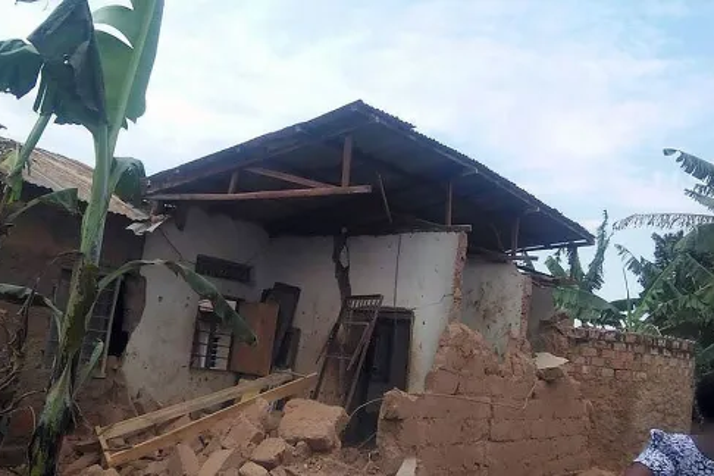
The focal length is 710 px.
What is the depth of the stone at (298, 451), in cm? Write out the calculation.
Endpoints: (286, 452), (312, 452)
Physical size ≈ 24.4 cm
Size in the image = 312 − 286 = 26 px
Depth = focal length × physical size / size in the image = 710 × 24.4 / 26 = 666.3 cm
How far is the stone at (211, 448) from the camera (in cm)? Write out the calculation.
Endpoints: (200, 452), (222, 441)
Physical size ≈ 23.1 cm
Size in the image = √((222 − 200)² + (452 − 441)²) = 25 px
Depth = focal length × physical size / size in the image = 710 × 23.1 / 25 = 656.0 cm
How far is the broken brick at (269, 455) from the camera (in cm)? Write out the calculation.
Endpoints: (250, 454), (289, 454)
Physical size ≈ 35.4 cm
Size in the image = 289 − 250 = 39 px
Depth = focal length × physical size / size in the image = 710 × 35.4 / 39 = 644.5 cm
